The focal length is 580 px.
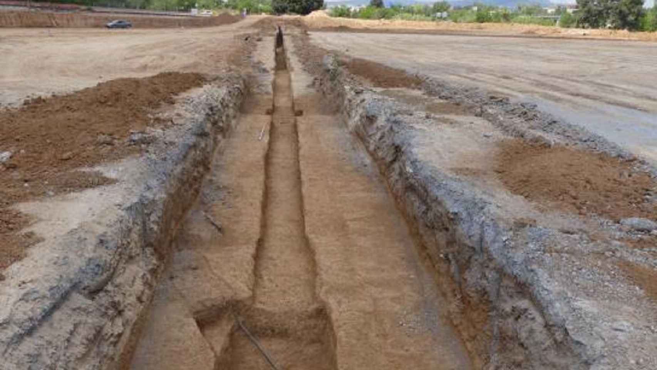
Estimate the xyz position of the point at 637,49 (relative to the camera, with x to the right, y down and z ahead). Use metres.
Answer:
(15.80, -6.94, 29.84)

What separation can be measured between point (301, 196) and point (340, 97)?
602 cm

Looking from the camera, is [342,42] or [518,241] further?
[342,42]

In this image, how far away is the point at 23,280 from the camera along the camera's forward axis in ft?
14.3

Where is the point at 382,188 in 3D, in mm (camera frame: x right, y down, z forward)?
(892, 54, 9688)

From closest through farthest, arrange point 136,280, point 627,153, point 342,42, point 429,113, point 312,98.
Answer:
point 136,280 → point 627,153 → point 429,113 → point 312,98 → point 342,42

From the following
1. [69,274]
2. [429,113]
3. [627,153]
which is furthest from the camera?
[429,113]

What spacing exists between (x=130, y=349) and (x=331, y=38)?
32.3 meters

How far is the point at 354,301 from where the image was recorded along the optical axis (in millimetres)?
6340

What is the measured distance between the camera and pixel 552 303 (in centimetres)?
429

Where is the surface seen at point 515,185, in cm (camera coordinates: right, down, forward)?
(214, 1, 668)

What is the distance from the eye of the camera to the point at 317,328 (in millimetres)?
6250

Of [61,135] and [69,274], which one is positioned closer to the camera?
[69,274]

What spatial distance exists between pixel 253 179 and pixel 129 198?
374cm

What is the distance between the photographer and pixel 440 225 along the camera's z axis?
6.71 m

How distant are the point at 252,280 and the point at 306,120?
803 centimetres

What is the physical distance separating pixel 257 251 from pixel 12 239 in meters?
3.15

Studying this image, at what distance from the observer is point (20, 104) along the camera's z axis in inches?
434

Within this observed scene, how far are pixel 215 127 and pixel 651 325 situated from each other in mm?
8909

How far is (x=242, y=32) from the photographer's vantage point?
128 ft

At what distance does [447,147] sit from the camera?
336 inches

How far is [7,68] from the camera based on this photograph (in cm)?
1812

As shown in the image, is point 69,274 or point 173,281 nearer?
point 69,274
